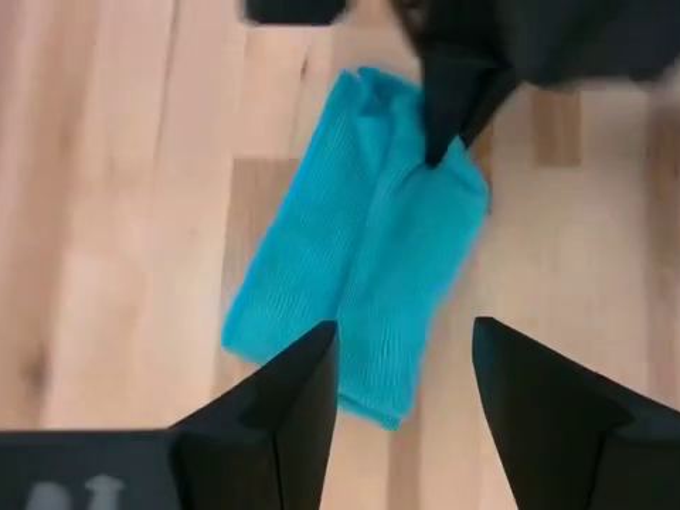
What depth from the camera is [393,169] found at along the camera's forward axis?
21.6 centimetres

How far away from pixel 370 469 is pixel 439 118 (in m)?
0.164

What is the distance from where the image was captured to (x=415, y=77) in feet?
0.760

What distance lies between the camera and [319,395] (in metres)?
0.080

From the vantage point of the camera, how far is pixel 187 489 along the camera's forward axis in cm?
3.7

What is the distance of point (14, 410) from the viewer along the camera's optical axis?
23.4 centimetres

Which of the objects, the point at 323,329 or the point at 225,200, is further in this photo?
the point at 225,200

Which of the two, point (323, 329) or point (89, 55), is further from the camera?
point (89, 55)

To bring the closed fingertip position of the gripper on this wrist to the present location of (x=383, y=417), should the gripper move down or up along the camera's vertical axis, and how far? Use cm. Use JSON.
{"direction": "down", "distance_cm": 5.2}

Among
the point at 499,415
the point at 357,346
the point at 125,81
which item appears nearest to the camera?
the point at 499,415

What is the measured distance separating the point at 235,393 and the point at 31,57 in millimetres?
270

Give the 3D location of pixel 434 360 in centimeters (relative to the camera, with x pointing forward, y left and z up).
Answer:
(21.6, -4.5, -5.0)

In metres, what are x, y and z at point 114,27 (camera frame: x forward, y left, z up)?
(0.251, 0.121, 0.122)

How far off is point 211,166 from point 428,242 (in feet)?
0.382

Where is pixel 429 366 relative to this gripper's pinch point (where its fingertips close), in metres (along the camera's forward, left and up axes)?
(0.107, -0.028, -0.033)

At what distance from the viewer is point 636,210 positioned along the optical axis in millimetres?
213

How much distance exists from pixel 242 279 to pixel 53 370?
10.6cm

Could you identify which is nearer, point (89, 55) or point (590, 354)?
point (590, 354)

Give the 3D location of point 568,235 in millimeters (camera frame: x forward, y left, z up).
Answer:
(216, -110, 9)

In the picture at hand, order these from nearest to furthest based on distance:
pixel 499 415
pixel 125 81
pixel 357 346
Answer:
pixel 499 415 < pixel 357 346 < pixel 125 81

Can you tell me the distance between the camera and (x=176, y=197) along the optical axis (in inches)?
9.35

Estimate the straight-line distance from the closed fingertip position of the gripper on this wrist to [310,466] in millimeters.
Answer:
41

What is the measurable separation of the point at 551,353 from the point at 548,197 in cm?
15.6

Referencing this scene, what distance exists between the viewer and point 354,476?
0.704ft

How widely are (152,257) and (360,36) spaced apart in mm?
155

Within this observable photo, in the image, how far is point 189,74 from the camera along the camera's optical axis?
0.800 ft

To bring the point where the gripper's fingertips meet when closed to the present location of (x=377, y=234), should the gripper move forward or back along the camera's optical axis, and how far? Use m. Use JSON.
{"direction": "forward", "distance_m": 0.105}
